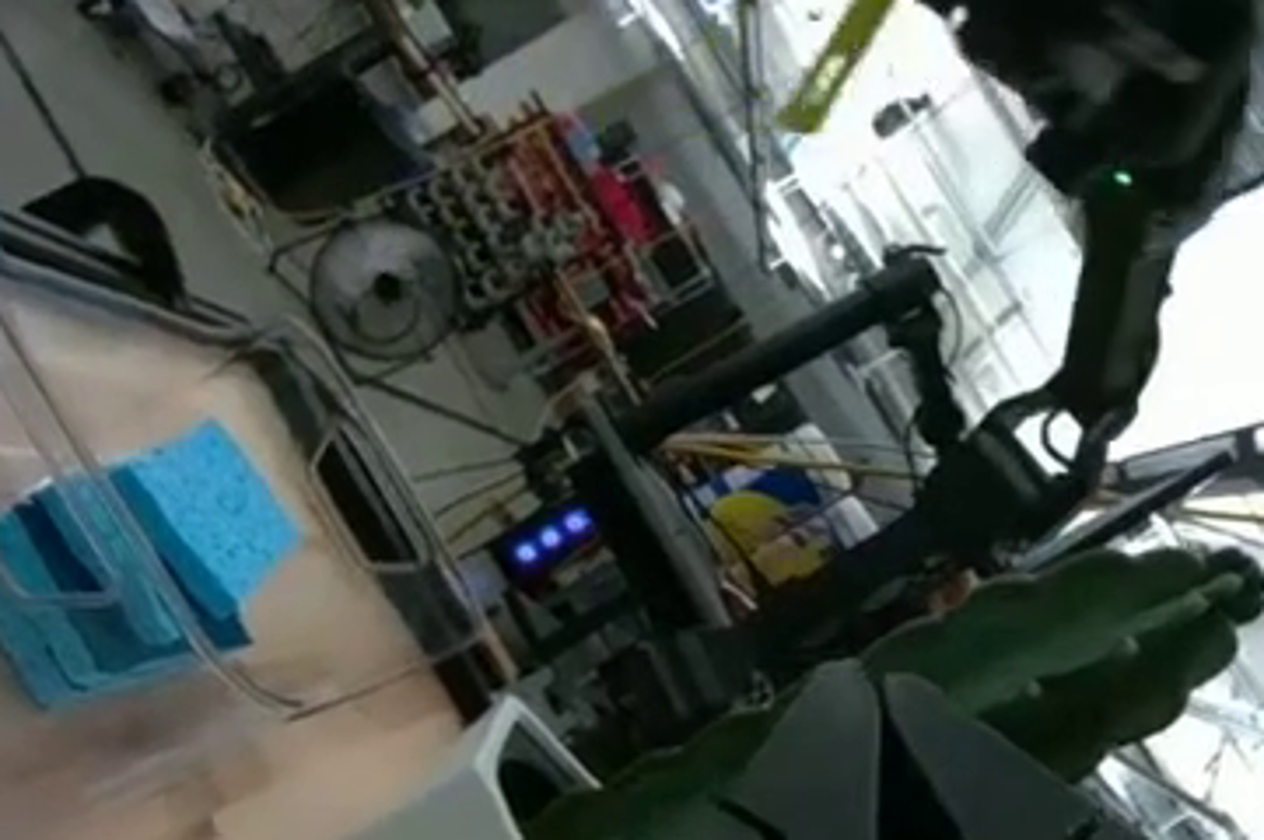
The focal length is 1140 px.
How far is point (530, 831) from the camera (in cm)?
34.9
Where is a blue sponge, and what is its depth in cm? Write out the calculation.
Position in the image: (194, 491)
Edges: (161, 446), (258, 583)
Apparent span = sqrt((258 - 161)^2 + (583 - 446)^2) = 168 px
Real span: about 6.0 cm
Depth = focal length * real span / apparent span = 1140 * 6.0 / 168 = 40.7 cm
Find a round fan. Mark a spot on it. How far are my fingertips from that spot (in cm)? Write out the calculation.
Where the fingertips would meet: pixel (888, 719), depth: about 11.0 cm
Round fan: pixel (379, 278), depth: about 310.8 cm
Ahead = object depth - fingertip depth = 310.8 - 11.0 = 299.8 cm
Right of the fingertips: about -112.0 cm
Down from the fingertips: about -68.7 cm
Total distance = sqrt(ahead^2 + right^2 + down^2) = sqrt(299.8^2 + (-112.0)^2 + (-68.7)^2) = 327.3 cm
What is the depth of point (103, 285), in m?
0.564
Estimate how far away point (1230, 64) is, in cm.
42.3
